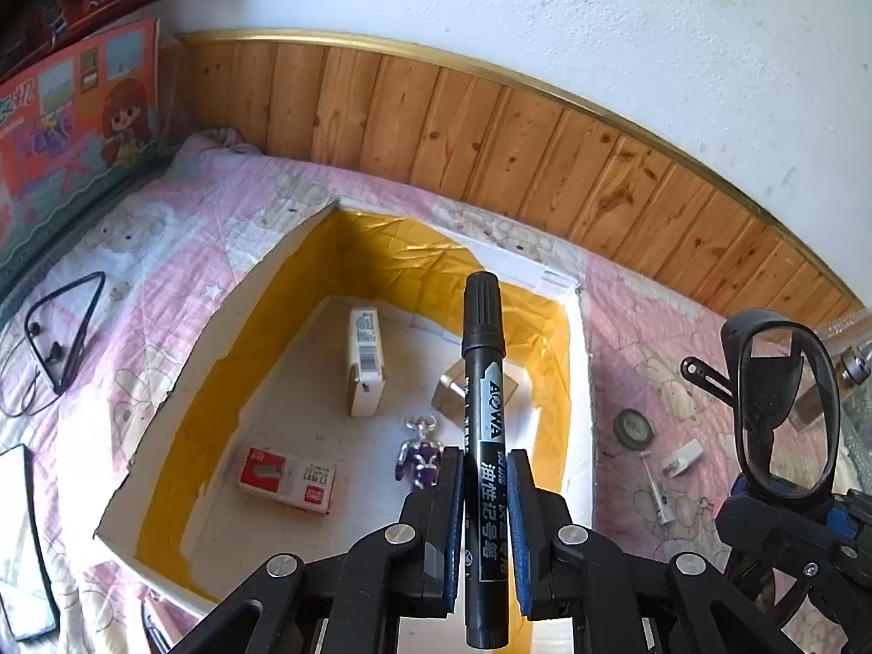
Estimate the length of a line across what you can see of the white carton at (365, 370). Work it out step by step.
True span ≈ 9.0 cm
Edges: (363, 306), (368, 416)
Apparent span = √((368 − 363)² + (416 − 306)²) = 110 px
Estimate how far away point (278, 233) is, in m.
0.414
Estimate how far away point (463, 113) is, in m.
0.473
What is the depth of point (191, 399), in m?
0.173
